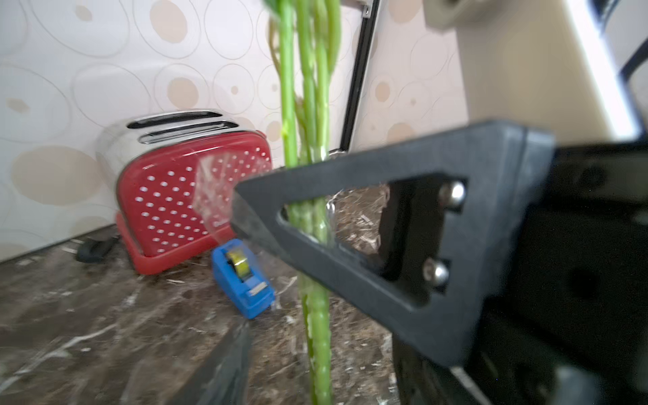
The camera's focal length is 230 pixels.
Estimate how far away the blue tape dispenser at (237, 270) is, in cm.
36.1
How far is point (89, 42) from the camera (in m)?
0.35
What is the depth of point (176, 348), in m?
0.31
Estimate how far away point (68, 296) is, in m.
0.34
